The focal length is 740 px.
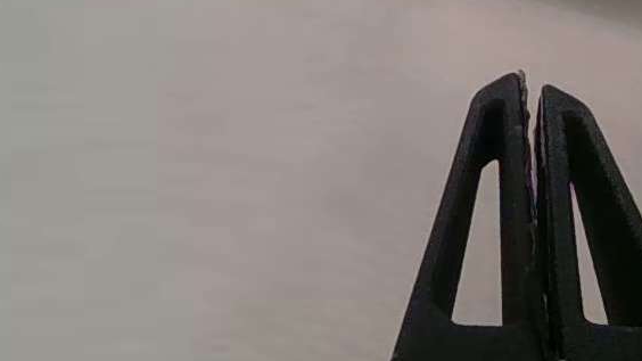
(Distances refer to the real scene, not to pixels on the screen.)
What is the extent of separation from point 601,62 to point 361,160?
0.131 meters

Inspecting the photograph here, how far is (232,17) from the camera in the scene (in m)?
0.415

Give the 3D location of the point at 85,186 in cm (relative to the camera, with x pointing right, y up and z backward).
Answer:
(-11.1, -0.2, -38.2)

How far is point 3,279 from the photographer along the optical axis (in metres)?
0.366

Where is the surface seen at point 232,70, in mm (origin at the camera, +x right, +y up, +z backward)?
(-44, 58, -397)

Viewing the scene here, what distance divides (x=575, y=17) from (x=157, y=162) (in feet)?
0.738

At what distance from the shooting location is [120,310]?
1.132 ft

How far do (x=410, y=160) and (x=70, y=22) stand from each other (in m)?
0.218

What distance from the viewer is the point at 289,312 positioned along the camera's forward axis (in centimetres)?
32.6

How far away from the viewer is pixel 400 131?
35.7cm

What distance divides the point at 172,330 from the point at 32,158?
12.6cm

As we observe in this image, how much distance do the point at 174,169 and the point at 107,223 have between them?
3.9 centimetres

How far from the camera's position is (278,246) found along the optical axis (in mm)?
343

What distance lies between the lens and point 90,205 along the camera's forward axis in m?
0.375

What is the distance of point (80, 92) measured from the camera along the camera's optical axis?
0.411 metres

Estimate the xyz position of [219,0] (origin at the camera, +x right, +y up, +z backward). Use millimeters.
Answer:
(-55, 101, -424)

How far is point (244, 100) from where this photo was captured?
1.265 ft
